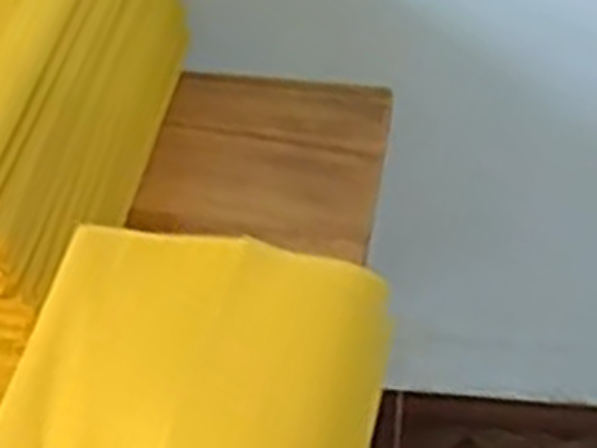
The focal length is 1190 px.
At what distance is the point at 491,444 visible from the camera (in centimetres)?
101.6

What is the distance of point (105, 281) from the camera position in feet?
1.460

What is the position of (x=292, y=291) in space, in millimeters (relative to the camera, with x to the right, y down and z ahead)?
(-2, 24, 427)

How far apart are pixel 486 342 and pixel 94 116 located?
472 millimetres

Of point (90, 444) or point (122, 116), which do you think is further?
point (122, 116)

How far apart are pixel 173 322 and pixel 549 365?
1.935ft

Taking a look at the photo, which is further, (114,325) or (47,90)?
(47,90)

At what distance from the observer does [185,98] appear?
0.715 meters

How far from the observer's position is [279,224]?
2.119 ft

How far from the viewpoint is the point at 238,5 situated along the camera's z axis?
0.734 m

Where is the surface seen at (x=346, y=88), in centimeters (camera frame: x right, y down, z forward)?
(2.9, -8.2, 73.1)

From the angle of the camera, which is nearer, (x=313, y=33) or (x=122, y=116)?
(x=122, y=116)

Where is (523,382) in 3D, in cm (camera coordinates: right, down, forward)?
(17.6, 12.4, 97.2)

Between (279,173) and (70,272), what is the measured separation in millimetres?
235

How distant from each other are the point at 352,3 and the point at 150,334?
36.0cm

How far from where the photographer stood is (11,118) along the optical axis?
0.491m

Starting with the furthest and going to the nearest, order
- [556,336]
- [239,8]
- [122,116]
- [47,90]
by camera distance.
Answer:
[556,336] > [239,8] > [122,116] > [47,90]

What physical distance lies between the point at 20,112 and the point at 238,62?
0.881 ft

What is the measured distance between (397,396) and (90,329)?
58.6 cm

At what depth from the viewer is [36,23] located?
1.772 feet

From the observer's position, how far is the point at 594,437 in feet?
3.288

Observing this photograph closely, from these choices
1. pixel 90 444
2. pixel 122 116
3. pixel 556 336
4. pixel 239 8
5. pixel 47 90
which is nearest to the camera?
pixel 90 444

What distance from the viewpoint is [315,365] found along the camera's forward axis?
16.11 inches
